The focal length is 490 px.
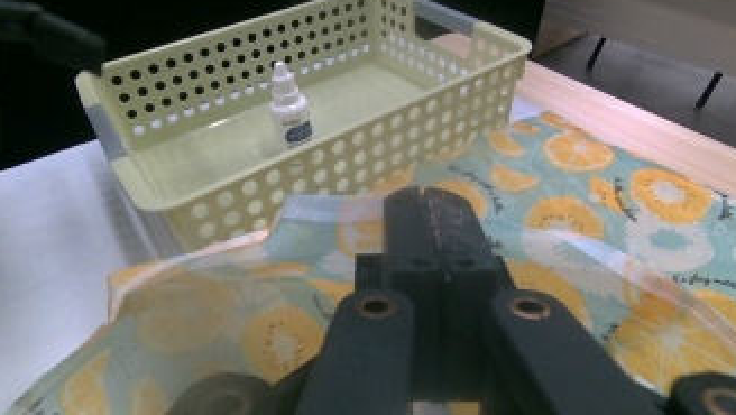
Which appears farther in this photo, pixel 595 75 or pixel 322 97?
pixel 595 75

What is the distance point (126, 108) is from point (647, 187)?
40.0 cm

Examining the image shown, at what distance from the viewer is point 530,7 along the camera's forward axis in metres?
1.308

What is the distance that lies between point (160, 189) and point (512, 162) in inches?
10.87

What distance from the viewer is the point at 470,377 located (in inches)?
3.23

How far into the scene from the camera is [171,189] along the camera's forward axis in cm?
39.5

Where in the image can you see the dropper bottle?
(288, 104)

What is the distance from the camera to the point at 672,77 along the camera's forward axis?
1763mm

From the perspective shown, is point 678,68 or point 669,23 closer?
point 669,23

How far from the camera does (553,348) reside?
6.3 cm

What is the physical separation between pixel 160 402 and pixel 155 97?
285 millimetres

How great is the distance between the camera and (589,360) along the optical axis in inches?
2.40

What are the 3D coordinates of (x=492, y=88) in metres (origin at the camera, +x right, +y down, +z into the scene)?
(0.092, -0.088, 0.358)

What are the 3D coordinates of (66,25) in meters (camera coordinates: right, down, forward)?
(-0.176, -0.106, 0.285)

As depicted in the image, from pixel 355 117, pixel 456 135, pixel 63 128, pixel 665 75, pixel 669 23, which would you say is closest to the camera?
pixel 456 135

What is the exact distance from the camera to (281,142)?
1.288 feet

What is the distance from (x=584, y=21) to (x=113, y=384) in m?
1.723

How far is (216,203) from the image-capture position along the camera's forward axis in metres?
0.269
